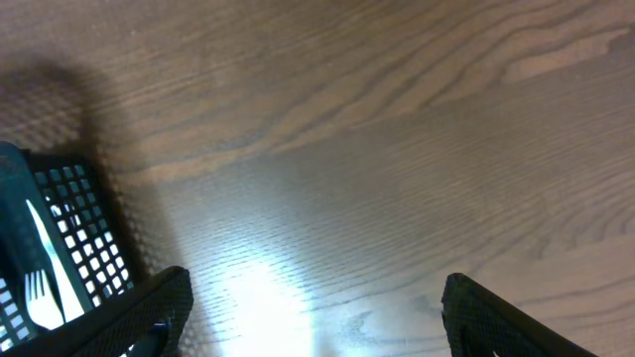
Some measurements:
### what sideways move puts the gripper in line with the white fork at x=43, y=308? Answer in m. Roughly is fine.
0.25 metres left

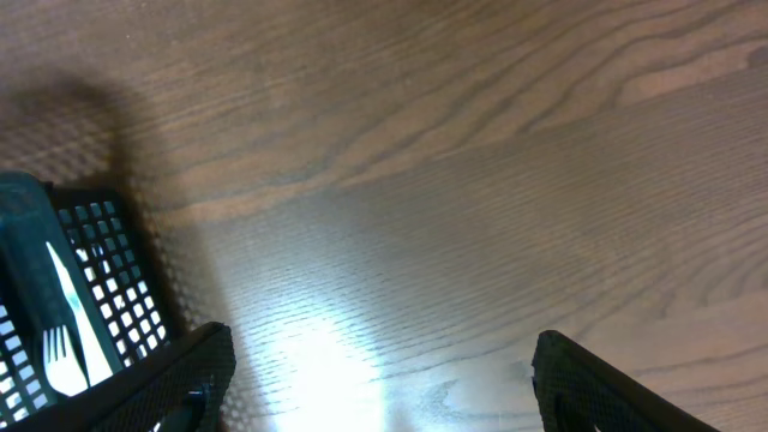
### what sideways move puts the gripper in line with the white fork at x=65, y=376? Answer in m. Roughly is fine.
0.25 metres left

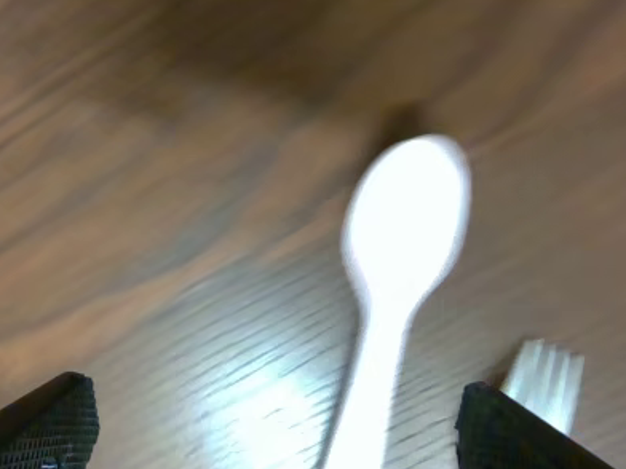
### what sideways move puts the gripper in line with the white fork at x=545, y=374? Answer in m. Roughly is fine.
0.09 metres right

